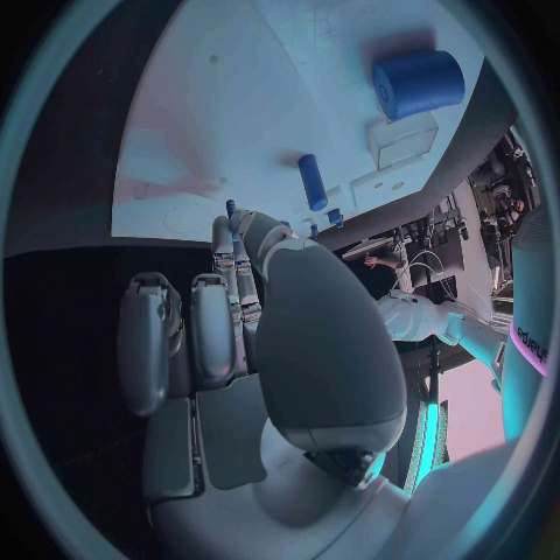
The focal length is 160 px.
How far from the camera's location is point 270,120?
87mm

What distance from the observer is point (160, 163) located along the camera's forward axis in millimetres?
83

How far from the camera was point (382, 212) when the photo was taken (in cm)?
35.6

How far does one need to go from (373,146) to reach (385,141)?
0.014 meters

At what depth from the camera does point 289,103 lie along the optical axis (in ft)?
0.257

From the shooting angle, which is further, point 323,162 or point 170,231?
point 170,231

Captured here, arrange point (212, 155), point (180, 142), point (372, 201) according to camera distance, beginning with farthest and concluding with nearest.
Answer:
point (372, 201) > point (212, 155) > point (180, 142)

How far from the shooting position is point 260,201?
0.615 feet

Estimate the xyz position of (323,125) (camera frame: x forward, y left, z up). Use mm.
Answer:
(101, -39, 100)

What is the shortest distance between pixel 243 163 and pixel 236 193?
0.041 meters

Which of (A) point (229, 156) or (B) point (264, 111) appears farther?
(A) point (229, 156)

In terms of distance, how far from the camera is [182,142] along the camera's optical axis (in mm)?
77

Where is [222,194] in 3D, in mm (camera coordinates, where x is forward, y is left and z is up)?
(148, 55, 71)

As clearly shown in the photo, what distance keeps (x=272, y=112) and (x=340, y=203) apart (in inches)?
7.43

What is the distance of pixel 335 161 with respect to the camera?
146mm

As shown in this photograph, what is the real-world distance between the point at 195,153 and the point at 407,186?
0.335m

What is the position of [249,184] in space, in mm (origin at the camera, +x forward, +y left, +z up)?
(148, 27, 77)

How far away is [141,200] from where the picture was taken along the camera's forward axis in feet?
0.383

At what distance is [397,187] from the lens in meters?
0.206

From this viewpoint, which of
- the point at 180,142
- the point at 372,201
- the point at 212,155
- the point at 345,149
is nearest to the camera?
the point at 180,142

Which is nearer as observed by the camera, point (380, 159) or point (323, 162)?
point (380, 159)

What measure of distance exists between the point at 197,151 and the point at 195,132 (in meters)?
0.014

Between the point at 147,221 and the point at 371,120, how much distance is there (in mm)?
252
